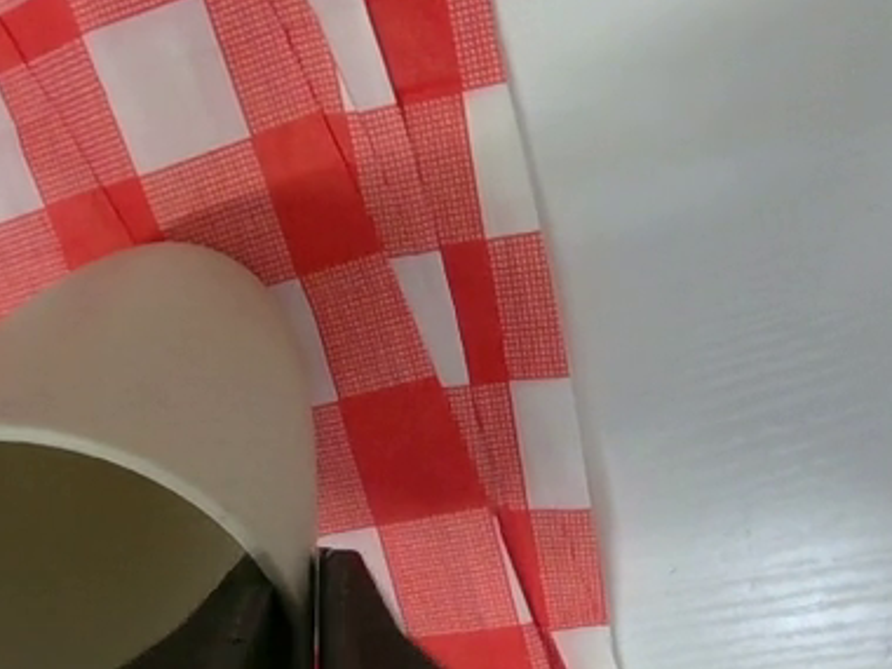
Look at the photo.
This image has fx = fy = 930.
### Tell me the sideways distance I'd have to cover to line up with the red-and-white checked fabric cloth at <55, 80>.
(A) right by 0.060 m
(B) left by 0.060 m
B

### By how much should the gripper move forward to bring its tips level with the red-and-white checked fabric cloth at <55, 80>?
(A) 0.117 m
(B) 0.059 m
A

